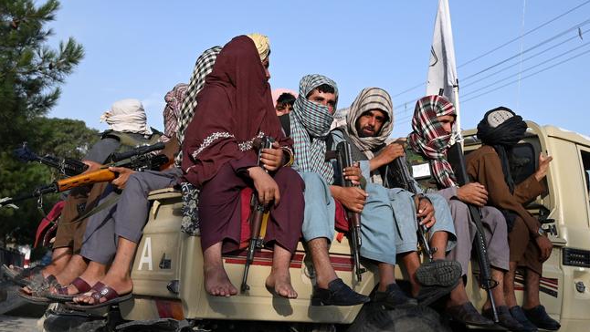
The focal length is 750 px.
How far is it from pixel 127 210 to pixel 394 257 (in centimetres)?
163

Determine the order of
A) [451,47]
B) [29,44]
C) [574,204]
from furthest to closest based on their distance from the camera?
[29,44] > [451,47] > [574,204]

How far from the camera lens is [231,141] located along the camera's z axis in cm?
423

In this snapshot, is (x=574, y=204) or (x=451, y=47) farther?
(x=451, y=47)

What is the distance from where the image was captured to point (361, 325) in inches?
181

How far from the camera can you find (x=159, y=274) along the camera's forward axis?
4.24 m

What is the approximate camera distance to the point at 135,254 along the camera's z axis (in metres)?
4.54

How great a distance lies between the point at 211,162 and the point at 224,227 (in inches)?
16.5

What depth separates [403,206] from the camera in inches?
189

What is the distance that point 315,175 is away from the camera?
4453 mm

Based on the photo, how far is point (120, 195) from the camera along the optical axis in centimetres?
473

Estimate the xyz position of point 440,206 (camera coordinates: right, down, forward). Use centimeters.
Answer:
(96, 27, 495)

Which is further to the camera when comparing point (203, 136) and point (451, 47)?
point (451, 47)

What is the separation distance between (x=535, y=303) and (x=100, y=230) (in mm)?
3119

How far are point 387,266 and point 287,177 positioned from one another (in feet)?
2.82

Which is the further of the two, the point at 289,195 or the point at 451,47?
the point at 451,47

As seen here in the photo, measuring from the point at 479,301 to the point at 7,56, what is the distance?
28.0 feet

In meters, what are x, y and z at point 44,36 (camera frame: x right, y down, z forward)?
(-4.00, -2.06, 12.01)

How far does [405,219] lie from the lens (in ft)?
15.6

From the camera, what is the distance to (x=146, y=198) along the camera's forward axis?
15.0ft

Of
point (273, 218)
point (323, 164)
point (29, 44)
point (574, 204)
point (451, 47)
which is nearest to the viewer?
point (273, 218)

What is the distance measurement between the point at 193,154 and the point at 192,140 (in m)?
0.10

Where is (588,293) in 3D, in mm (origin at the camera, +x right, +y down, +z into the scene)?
(2345, 1017, 6004)
